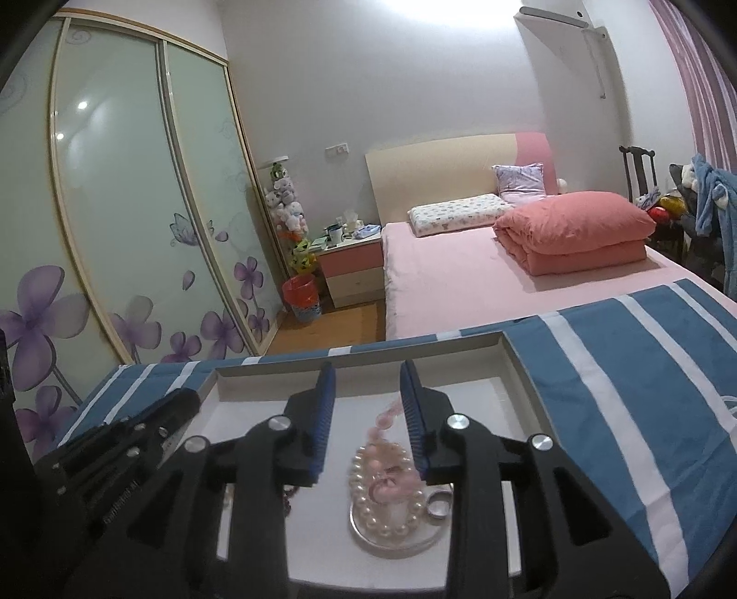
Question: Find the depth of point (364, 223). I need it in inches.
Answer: 83.7

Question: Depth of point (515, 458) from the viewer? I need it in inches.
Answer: 2.6

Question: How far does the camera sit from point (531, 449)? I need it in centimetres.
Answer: 6.2

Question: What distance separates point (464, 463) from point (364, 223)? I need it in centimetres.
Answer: 216.1

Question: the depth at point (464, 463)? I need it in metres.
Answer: 0.062

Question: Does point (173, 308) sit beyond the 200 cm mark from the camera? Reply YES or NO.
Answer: NO

